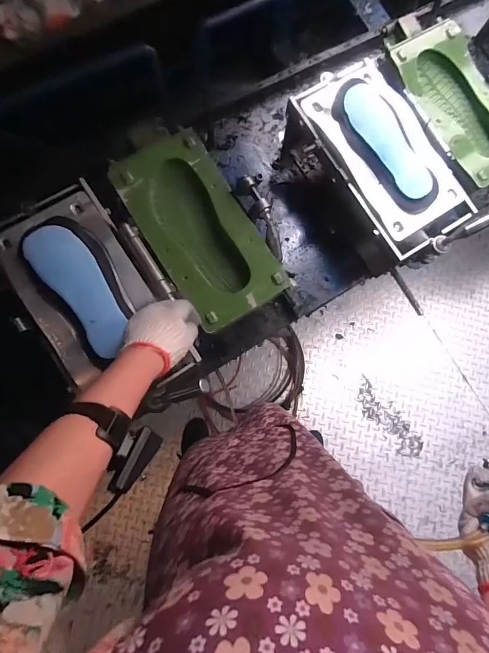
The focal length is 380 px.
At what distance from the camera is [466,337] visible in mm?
1548

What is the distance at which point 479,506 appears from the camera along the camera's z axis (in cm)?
45.4

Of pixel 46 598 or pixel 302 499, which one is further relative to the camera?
pixel 302 499

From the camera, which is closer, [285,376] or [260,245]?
[260,245]

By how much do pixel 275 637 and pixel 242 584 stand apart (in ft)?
0.107

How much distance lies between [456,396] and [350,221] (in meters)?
1.050

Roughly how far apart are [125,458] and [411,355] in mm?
1383

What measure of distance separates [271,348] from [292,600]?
1291mm

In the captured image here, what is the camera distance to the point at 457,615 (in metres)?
0.228

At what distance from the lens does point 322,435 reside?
56.57 inches

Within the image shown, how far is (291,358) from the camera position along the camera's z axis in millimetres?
1463

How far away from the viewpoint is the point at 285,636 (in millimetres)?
184

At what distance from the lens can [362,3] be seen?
1081 millimetres

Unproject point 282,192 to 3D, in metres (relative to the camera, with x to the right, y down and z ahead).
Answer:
(0.095, -0.326, 0.910)

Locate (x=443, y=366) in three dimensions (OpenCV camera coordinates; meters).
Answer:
(0.827, 0.163, 1.524)

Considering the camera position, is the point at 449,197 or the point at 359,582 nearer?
the point at 359,582

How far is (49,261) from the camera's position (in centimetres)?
60.4

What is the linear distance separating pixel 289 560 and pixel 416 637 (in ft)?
0.246

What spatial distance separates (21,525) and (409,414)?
57.80 inches

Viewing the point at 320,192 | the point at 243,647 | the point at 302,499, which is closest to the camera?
the point at 243,647

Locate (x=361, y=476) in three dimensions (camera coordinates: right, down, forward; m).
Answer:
(0.448, 0.566, 1.421)

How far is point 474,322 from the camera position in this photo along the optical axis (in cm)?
157.5

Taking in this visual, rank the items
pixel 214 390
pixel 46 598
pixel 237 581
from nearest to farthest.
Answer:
pixel 237 581
pixel 46 598
pixel 214 390
